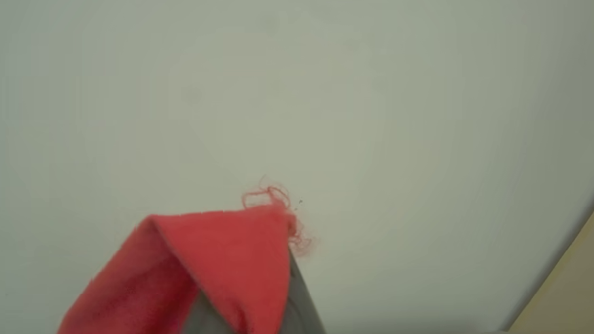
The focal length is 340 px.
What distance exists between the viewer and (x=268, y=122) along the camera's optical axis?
409 millimetres

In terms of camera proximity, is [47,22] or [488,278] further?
[488,278]

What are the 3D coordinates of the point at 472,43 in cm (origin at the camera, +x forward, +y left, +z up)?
(45.8, -22.0, 15.4)

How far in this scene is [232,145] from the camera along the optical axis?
1.326 ft

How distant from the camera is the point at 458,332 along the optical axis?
72.4 centimetres

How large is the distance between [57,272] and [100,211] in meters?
0.106

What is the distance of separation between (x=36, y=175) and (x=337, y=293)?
46.7 cm

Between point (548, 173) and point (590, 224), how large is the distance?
0.209 metres

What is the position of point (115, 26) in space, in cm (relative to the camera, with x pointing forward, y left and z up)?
(32.4, 17.5, 13.7)

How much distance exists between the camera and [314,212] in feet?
1.567

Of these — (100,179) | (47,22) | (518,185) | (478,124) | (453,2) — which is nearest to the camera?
(47,22)

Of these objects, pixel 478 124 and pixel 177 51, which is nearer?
pixel 177 51

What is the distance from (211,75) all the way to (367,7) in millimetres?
189

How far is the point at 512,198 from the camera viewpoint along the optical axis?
60.4 cm

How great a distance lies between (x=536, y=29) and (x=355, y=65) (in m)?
0.259

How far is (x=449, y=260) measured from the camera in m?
0.614

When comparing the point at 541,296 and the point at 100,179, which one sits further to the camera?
the point at 541,296

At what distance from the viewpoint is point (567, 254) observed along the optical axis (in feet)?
2.357

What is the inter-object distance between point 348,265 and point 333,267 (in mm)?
26

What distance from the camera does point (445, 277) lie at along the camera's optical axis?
0.629m

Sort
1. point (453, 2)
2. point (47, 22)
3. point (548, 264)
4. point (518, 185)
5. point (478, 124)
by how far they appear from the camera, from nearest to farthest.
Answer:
point (47, 22), point (453, 2), point (478, 124), point (518, 185), point (548, 264)

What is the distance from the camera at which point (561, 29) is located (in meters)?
0.489

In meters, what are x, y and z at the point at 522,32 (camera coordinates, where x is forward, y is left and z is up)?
(0.473, -0.293, 0.174)
